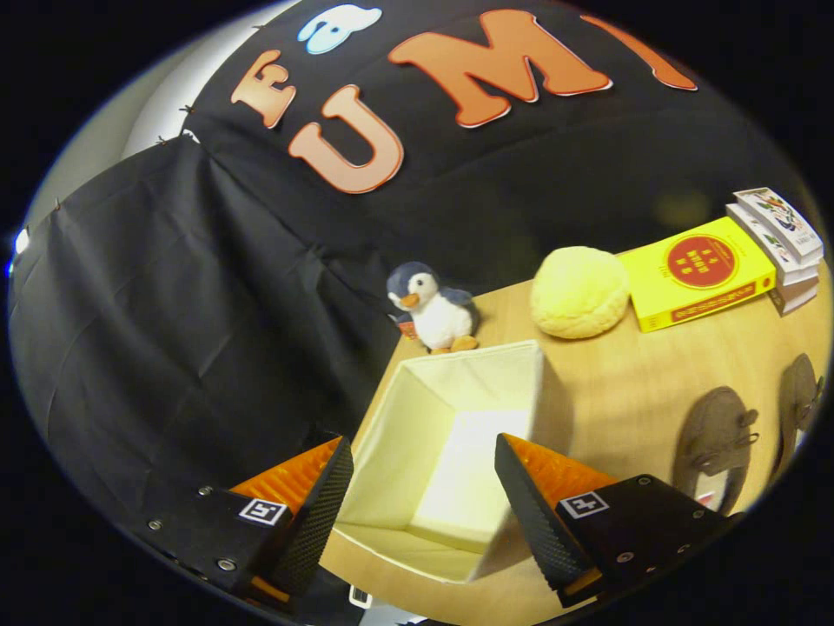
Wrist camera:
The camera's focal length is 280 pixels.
Does the yellow ball @ x=579, y=291 have to shift right or left so it's in the horizontal middle of the photo? Left.
Imagine the robot picked up the penguin toy @ x=431, y=306 and placed it at the open storage box @ x=466, y=382. Would it have moved the object closer to the camera or farther from the camera? Closer.
Is the yellow ball @ x=579, y=291 positioned on the right or on the left of the penguin toy @ x=431, y=306, as seen in the image? Right.
